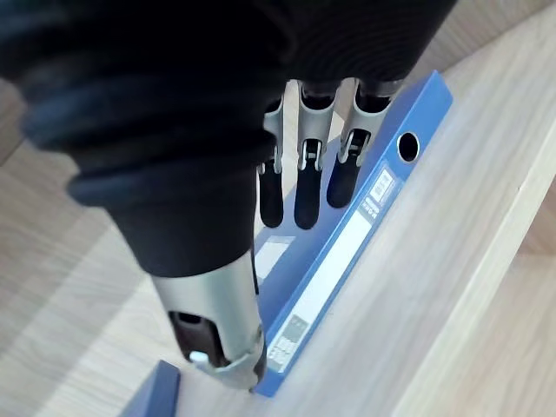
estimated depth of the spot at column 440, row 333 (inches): 4.9
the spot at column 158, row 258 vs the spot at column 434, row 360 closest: spot at column 158, row 258
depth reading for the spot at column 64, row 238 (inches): 14.1
